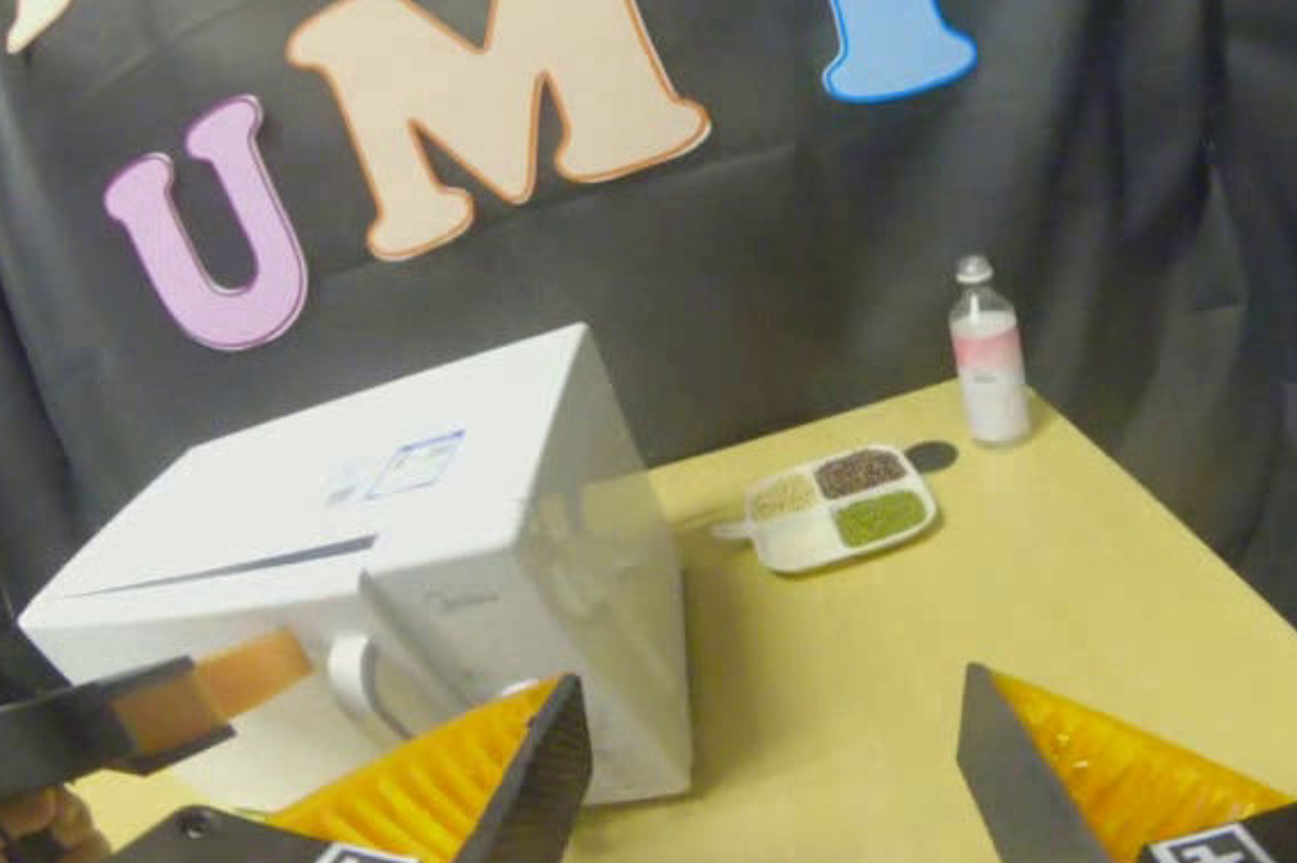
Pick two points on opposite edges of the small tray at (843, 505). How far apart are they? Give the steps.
Actual size: about 18.0 cm
Edges: (726, 537), (925, 484)
Apparent size = sqrt((925 - 726)^2 + (537 - 484)^2) = 206 px
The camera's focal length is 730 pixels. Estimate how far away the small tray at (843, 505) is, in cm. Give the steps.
Depth = focal length * actual size / apparent size = 730 * 18.0 / 206 = 63.8 cm
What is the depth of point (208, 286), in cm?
67.7
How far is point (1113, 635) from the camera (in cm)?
40.2
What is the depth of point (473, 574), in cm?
28.0
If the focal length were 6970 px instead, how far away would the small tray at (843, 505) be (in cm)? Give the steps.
Depth = focal length * actual size / apparent size = 6970 * 18.0 / 206 = 609.0 cm
